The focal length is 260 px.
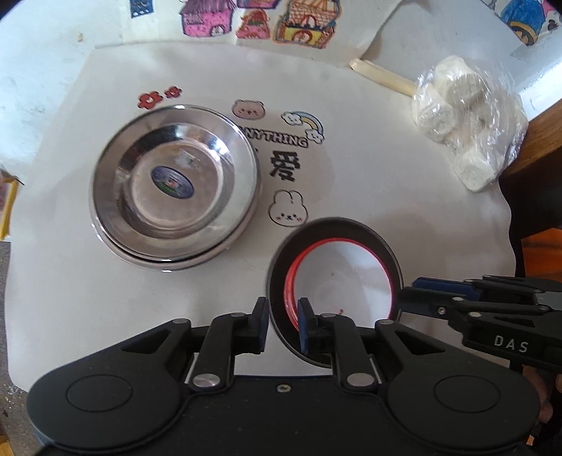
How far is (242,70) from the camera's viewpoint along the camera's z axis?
0.988 ft

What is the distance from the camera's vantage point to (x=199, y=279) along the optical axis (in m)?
0.232

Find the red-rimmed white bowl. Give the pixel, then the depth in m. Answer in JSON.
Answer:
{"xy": [346, 281], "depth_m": 0.228}

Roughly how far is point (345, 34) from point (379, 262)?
33.3 cm

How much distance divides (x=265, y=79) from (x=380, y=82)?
0.190 meters

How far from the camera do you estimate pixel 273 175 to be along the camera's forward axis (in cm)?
27.5

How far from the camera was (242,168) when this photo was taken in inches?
9.42

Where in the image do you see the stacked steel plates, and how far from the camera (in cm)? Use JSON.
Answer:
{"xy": [176, 186], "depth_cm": 23.7}

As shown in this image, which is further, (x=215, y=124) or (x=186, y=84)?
(x=186, y=84)

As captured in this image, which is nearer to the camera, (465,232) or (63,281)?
(63,281)

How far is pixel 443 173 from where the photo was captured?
34.8 centimetres

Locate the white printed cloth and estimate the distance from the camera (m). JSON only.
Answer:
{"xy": [386, 182], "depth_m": 0.311}

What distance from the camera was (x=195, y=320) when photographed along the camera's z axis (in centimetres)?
22.2

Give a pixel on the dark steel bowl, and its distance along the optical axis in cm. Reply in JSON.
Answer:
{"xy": [384, 247], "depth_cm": 22.4}

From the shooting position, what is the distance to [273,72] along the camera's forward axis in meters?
0.312

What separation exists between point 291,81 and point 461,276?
36.4 cm

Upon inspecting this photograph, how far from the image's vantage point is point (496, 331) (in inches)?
3.86

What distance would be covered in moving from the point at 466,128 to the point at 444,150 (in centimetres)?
6.6

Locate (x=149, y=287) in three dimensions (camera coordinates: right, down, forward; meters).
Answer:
(-0.125, 0.042, 0.218)

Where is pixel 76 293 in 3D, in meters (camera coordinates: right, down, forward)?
(-0.204, 0.051, 0.195)

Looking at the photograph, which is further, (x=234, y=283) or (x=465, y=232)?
(x=465, y=232)
